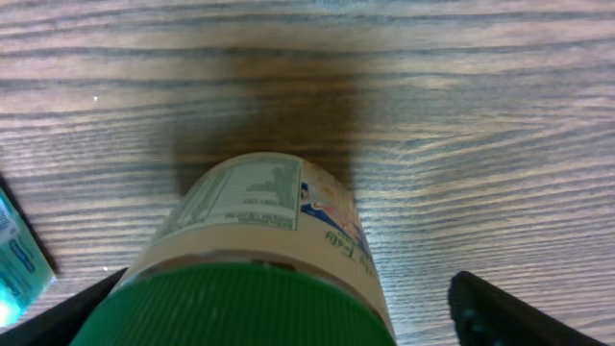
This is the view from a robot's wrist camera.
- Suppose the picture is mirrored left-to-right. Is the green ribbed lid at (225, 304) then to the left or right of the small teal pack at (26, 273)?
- left
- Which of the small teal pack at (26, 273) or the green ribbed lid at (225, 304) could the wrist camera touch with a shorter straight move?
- the green ribbed lid
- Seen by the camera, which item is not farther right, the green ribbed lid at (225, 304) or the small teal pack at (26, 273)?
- the small teal pack
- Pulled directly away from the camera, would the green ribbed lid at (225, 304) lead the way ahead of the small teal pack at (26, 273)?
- no
